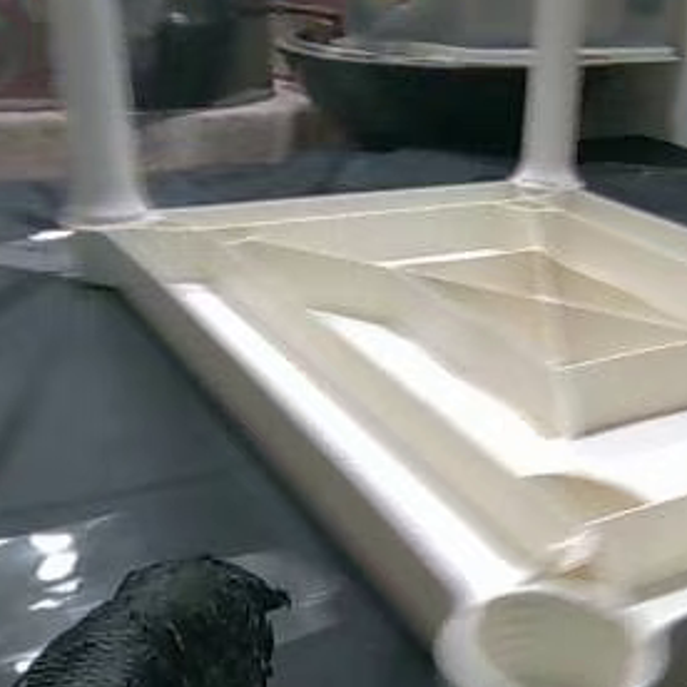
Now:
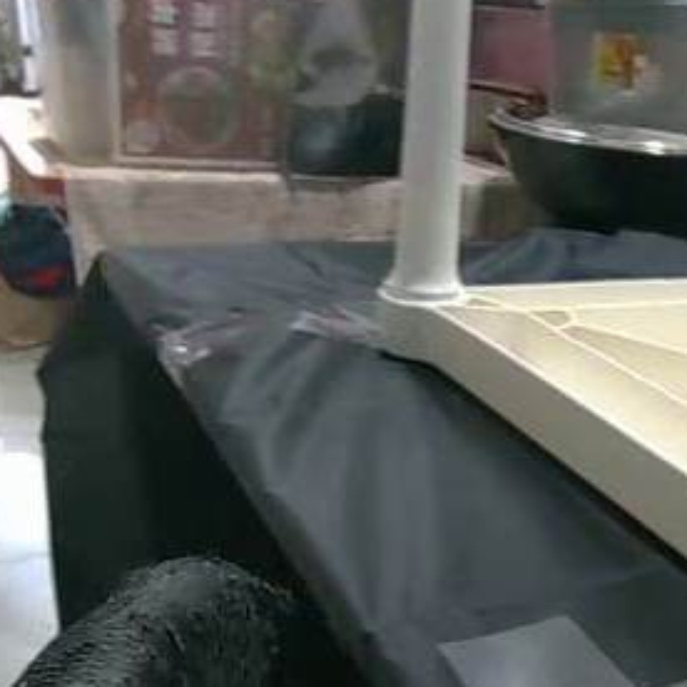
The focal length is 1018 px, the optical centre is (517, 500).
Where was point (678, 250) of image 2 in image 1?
[444, 163]
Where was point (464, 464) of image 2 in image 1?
[96, 382]
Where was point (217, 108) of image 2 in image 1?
out of view
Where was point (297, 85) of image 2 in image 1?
hidden
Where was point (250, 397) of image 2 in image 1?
out of view
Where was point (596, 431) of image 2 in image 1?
[206, 340]
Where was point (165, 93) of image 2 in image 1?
out of view
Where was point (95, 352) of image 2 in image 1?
out of view
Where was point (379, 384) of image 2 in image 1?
[51, 311]
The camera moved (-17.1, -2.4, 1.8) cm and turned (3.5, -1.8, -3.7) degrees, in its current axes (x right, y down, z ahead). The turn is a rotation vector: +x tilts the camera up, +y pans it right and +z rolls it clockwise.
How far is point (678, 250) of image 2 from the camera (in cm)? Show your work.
In image 1: (444, 163)
Lens distortion: small
With the camera's turn undone = (444, 163) rotated by (-3.5, 1.8, 3.7) degrees = (497, 228)
Shift in x = 497 − 678 = -181 px
Pixels from centre = 497 − 517 = -20 px
Depth = (focal length × move right − pixels from centre × move ahead) ÷ shift = (1018 × (-17.1) − (-20) × 1.8) ÷ (-181) = (-17407.8 − (-36)) ÷ (-181) = -17371.8 ÷ (-181) = 96.0 cm
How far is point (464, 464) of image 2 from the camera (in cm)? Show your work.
In image 1: (96, 382)
Lens distortion: small
With the camera's turn undone = (96, 382) rotated by (-3.5, 1.8, 3.7) degrees = (142, 420)
Shift in x = 142 − 464 = -322 px
Pixels from centre = 142 − 517 = -375 px
Depth = (focal length × move right − pixels from centre × move ahead) ÷ shift = (1018 × (-17.1) − (-375) × 1.8) ÷ (-322) = (-17407.8 − (-675)) ÷ (-322) = -16732.8 ÷ (-322) = 52.0 cm
